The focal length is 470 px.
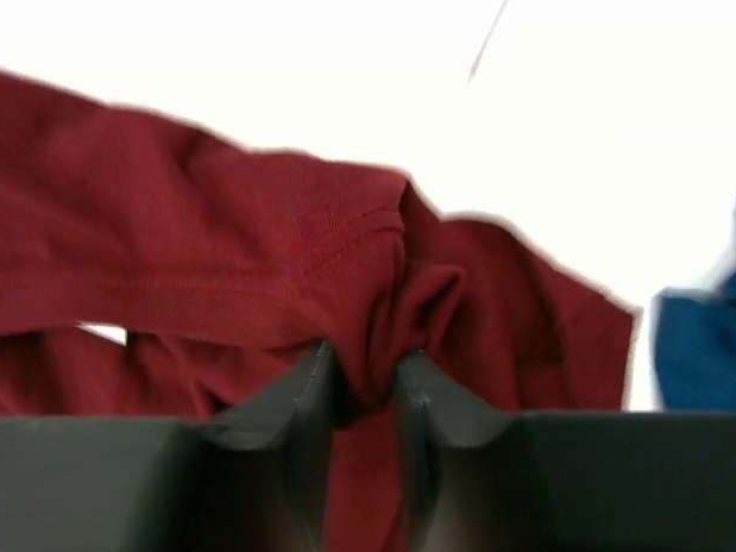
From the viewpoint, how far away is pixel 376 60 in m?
0.198

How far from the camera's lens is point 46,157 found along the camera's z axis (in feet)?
0.610

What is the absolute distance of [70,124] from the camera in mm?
191

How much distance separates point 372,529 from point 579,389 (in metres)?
0.096

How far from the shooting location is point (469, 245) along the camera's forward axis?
0.187m

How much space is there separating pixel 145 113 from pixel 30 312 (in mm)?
92

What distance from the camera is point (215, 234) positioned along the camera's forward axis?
0.542ft

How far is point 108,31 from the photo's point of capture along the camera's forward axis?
0.211 m

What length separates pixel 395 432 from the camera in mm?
159

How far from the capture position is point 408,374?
10.6 centimetres

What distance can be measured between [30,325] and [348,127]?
0.506ft

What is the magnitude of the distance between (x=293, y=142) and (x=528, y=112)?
0.101 metres

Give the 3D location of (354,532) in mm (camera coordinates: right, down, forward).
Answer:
(-5, 91, 165)

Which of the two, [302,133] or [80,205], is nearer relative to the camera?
[80,205]

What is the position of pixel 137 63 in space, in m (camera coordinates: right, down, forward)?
(-0.106, -0.097, 0.212)

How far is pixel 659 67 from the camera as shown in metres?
0.185

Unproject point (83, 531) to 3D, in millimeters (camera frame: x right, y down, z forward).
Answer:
(-18, 16, 29)

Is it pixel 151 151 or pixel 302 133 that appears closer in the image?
pixel 151 151

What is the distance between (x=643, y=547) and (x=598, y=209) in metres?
0.190

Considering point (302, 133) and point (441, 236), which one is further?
point (302, 133)

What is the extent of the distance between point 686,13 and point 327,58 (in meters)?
0.142
